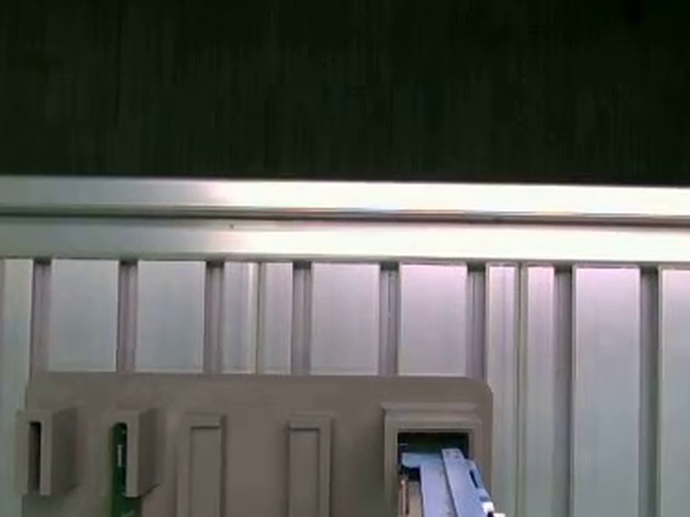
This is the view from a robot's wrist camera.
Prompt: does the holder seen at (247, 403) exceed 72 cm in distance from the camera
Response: no

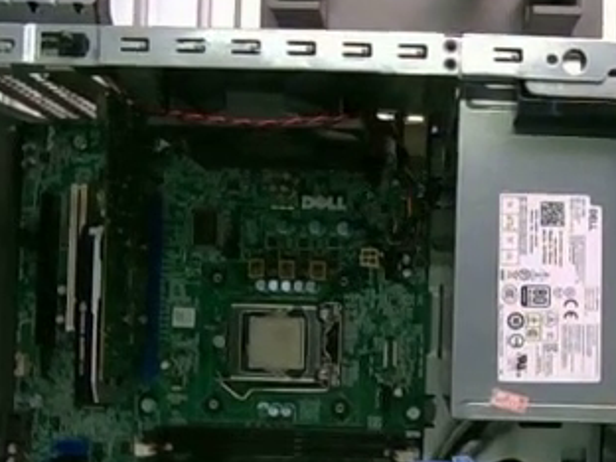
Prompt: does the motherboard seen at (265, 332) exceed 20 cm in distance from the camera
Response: yes

